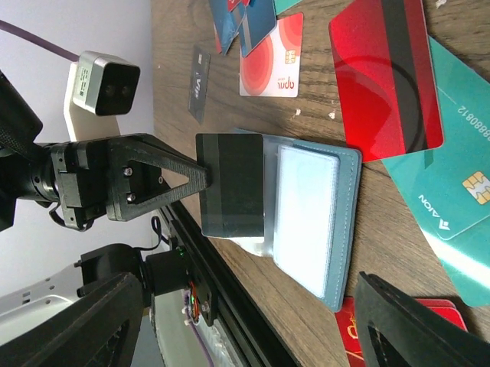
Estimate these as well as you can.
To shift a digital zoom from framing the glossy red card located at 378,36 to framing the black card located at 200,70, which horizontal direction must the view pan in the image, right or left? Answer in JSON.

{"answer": "left"}

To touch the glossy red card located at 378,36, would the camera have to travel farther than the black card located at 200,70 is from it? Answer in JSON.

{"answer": "no"}

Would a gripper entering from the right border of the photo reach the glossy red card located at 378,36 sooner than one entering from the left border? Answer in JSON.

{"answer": "yes"}

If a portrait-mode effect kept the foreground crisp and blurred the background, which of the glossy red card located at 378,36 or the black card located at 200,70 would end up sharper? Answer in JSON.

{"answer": "the glossy red card"}

